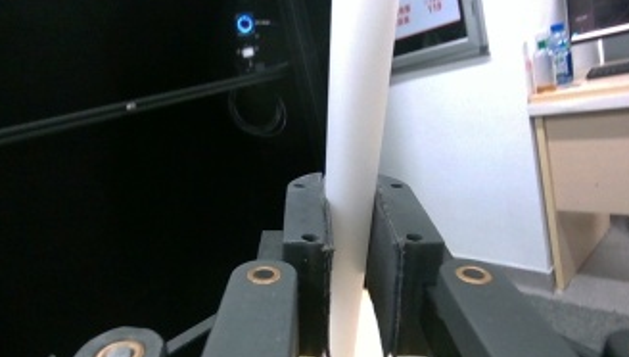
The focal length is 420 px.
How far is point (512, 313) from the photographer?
65 millimetres

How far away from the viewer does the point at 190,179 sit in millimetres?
1486

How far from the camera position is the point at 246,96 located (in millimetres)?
1624

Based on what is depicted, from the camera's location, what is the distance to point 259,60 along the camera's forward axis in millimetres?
1637

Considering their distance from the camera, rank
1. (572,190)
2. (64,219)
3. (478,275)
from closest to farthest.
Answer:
(478,275)
(64,219)
(572,190)

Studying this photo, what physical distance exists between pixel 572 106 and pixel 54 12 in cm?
156.2

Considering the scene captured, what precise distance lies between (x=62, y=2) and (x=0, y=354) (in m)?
1.001

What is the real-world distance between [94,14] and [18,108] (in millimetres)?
361

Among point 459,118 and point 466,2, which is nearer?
point 466,2

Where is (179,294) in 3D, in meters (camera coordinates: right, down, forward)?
(-0.482, 0.414, 1.474)

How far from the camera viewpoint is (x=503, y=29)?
54.63 inches

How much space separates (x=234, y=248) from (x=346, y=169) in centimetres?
159.3

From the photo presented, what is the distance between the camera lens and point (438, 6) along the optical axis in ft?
4.995

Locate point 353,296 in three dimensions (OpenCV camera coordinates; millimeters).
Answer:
(10, 31, 111)

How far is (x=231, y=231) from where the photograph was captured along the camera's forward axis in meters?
1.615

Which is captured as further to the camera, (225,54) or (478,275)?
(225,54)

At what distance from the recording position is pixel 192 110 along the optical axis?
4.853 feet

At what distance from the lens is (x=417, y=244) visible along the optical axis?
0.264 feet

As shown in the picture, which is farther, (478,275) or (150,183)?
(150,183)

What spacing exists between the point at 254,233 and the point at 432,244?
164.5cm

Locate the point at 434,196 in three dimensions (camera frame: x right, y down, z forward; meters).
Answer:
(0.518, 0.079, 1.810)

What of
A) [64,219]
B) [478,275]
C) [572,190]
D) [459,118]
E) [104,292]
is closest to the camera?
[478,275]

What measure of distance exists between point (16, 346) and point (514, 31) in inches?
69.95
